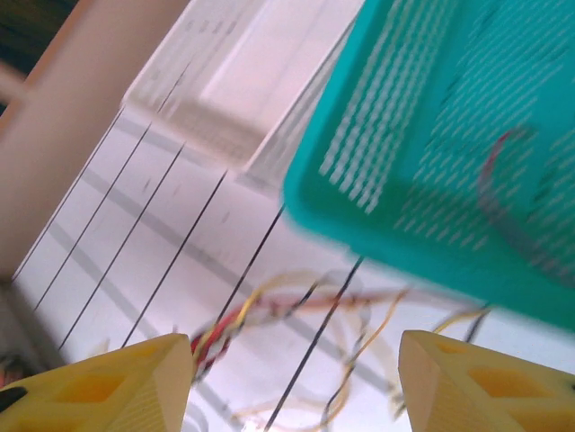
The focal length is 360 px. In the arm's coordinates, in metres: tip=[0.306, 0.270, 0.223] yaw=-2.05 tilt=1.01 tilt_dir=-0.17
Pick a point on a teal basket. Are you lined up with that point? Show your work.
Teal basket: at (436, 76)
Spot straight below the gripper: (416, 382)
Gap right in the image ≈ 0.064 m
Gap up in the image ≈ 0.242 m
Image right, in the arm's axes = (cos(yaw), sin(yaw)) = (cos(-2.05), sin(-2.05)) = (-0.461, -0.887)
Image up, in the arm's axes = (-sin(yaw), cos(yaw)) = (0.887, -0.461)
Move = gap right × image right + gap up × image up = 0.064 × (-0.461, -0.887) + 0.242 × (0.887, -0.461) = (0.185, -0.168) m
New position = tip + move = (0.306, 0.270) + (0.185, -0.168) = (0.491, 0.102) m
Distance to move = √(0.185² + (-0.168)²) = 0.250 m
Lined up (within 0.02 m)? 0.250 ≥ 0.02, so no
